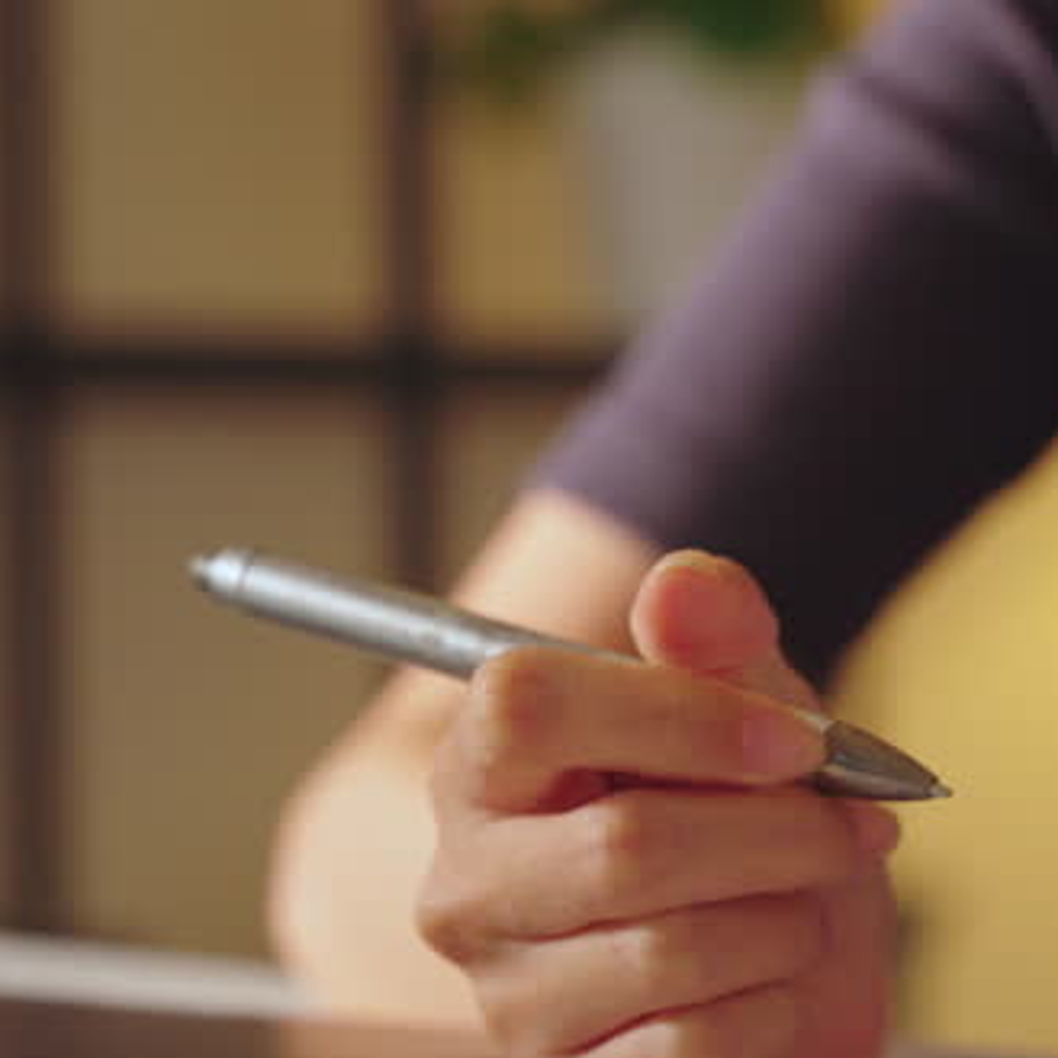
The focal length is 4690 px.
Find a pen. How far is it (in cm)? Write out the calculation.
Pixel: (490, 638)
Opposite edges: (194, 561), (947, 786)
Apparent span = √((947 - 194)² + (786 - 561)²) = 786 px
Actual span ≈ 14.5 cm
Distance = focal length × actual span / apparent span = 4690 × 14.5 / 786 = 86.5 cm
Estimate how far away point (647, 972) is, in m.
0.83
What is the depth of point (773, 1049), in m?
0.84
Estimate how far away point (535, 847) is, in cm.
83.7
